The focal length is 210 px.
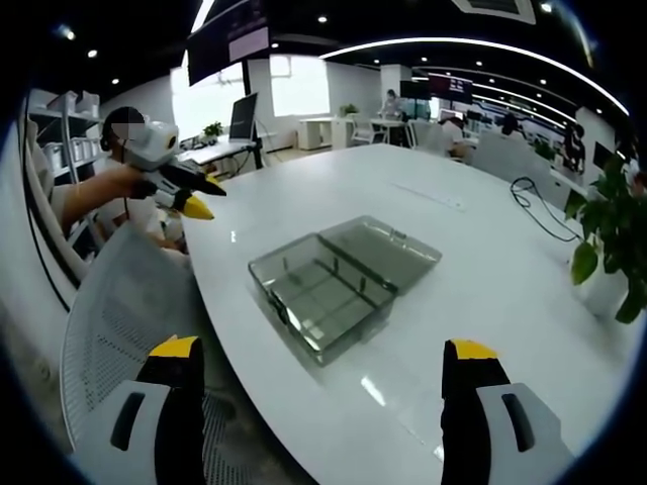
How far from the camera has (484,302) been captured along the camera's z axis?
0.794 ft

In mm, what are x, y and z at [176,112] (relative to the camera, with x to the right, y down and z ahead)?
(-3071, -2804, 2983)

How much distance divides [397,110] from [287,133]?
2.566m

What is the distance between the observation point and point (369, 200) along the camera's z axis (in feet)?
1.708

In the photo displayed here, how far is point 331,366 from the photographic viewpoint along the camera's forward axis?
20.4cm

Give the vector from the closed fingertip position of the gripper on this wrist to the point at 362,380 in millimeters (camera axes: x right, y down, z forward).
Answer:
(35, 75, 62)

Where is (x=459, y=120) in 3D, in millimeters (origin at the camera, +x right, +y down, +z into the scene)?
(1493, -1398, 1702)

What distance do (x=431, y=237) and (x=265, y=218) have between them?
35.8 cm

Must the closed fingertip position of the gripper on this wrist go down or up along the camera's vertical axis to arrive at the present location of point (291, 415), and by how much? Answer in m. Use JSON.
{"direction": "down", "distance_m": 0.102}

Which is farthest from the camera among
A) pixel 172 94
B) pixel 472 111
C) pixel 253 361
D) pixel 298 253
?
pixel 472 111

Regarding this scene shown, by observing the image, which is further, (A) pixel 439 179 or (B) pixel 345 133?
(B) pixel 345 133

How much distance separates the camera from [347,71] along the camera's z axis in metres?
4.289

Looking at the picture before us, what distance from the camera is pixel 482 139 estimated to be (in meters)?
0.807

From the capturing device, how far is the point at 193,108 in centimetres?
315.7

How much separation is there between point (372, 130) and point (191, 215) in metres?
3.573

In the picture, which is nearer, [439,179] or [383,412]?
[383,412]

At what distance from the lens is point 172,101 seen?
2.796 m

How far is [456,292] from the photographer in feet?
0.873

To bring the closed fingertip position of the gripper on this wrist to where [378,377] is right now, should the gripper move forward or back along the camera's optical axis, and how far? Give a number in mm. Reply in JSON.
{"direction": "forward", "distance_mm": 62}

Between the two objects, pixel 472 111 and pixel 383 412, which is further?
pixel 472 111

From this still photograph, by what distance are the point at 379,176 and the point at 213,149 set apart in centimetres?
88.0

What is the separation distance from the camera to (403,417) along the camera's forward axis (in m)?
0.147

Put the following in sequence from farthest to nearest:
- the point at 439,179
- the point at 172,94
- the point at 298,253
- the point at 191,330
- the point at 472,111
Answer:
1. the point at 472,111
2. the point at 172,94
3. the point at 439,179
4. the point at 298,253
5. the point at 191,330

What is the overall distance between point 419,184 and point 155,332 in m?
0.724

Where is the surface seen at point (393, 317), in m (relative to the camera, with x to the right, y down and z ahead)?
(0.087, 0.088, 0.248)

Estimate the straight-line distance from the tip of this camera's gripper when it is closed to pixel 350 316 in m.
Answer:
0.134

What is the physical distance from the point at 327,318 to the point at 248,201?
0.438 m
